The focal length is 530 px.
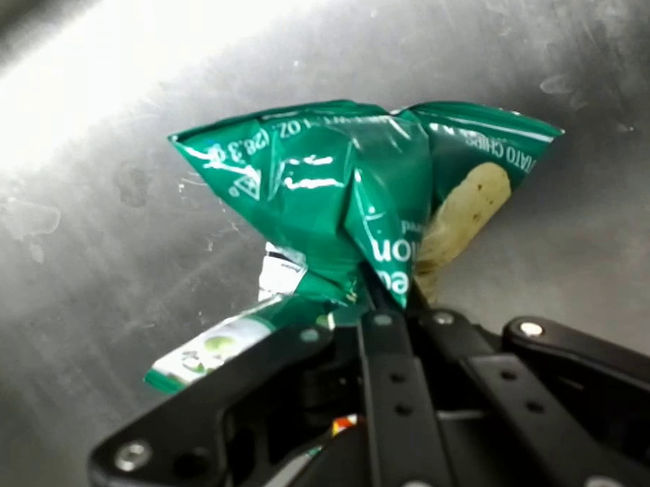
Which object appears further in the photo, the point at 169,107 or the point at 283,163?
the point at 169,107

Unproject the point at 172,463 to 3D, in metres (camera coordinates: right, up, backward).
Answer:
(-0.024, -0.035, -0.081)

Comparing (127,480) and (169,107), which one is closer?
(127,480)

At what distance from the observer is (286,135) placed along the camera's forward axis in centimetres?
14.3

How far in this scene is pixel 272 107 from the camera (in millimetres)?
236

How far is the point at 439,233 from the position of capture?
155 millimetres

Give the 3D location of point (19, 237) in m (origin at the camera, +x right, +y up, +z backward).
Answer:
(-0.165, 0.003, -0.274)

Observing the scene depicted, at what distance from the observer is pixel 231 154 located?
0.145 m

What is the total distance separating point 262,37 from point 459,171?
11.9cm

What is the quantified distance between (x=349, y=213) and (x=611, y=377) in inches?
2.68

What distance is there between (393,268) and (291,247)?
3.3 centimetres

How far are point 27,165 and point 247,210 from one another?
0.173 m

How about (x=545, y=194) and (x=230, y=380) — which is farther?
(x=545, y=194)

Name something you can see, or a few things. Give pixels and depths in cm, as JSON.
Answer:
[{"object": "green packet", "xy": [308, 194], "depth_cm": 14.1}]

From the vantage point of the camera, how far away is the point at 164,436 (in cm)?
8.7

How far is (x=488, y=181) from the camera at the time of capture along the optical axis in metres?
0.157

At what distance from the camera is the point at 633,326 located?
24.9 centimetres

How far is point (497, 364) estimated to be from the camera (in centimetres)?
10.1
